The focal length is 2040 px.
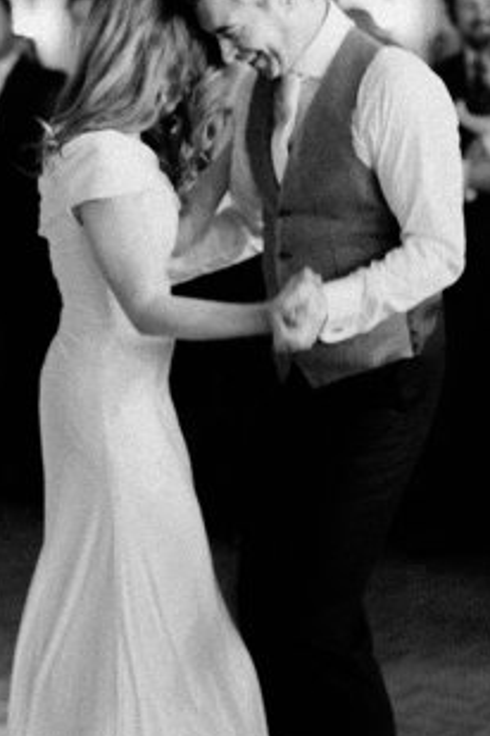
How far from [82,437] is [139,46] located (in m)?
0.60

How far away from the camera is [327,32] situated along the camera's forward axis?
2869 millimetres

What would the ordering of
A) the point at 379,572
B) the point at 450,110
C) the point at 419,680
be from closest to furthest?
the point at 450,110, the point at 419,680, the point at 379,572

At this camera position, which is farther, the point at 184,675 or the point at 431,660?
the point at 431,660

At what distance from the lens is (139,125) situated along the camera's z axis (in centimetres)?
298

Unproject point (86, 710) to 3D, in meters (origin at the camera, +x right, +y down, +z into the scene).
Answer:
(-0.24, 0.52, 3.12)

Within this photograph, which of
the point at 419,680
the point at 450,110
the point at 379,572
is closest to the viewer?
the point at 450,110

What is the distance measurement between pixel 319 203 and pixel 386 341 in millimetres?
217

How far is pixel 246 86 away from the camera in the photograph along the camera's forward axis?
344 centimetres

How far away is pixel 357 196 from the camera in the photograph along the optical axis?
285 centimetres

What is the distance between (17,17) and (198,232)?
7.85 meters

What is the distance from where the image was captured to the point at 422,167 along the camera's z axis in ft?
9.07

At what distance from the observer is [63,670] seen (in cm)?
314

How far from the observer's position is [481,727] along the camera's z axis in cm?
404

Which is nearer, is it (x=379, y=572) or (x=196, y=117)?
(x=196, y=117)

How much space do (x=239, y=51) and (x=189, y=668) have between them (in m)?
0.94

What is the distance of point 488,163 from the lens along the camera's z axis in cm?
524

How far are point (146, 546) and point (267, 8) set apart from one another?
2.75 ft

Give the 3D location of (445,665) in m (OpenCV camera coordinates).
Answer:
(0.44, 0.65, 4.48)

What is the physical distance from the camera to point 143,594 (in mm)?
3097

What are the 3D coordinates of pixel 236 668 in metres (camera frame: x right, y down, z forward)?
(-0.01, 0.46, 3.18)

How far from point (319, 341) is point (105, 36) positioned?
0.55 m
